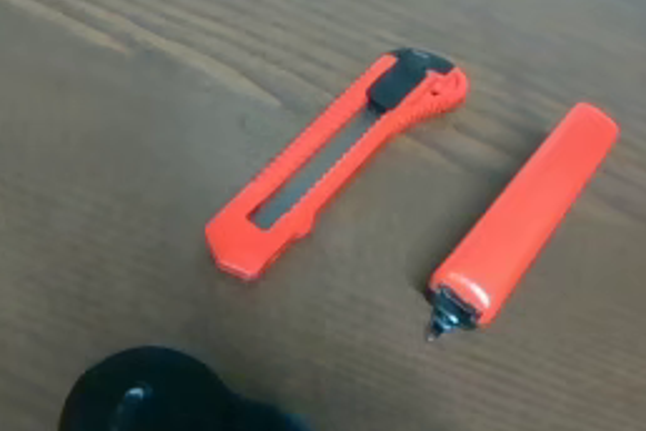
Before I do anything, I need to know how wide the red marker located at x=471, y=281 is. Reply in plain English.
=> Maybe 2.2 centimetres.
What's farther from the viewpoint: the red marker located at x=471, y=281 or the red cutter located at x=411, y=83? Reply in plain English.
=> The red cutter is deeper.
So how far is the red marker located at x=471, y=281 from the red cutter located at x=411, y=83? Reply in plain English.
=> approx 10.0 centimetres
